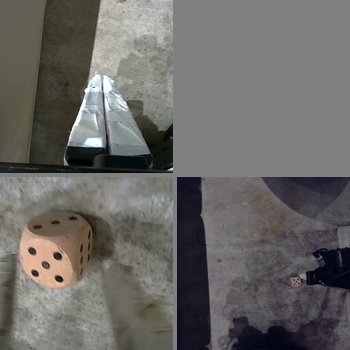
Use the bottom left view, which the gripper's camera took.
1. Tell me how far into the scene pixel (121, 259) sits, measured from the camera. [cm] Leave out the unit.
22.2
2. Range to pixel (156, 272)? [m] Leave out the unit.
0.219
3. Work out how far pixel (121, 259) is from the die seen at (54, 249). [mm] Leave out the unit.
74
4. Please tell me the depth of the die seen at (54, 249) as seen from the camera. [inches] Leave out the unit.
6.7
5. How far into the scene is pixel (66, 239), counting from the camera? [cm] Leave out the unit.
17.3
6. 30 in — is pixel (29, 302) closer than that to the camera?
yes
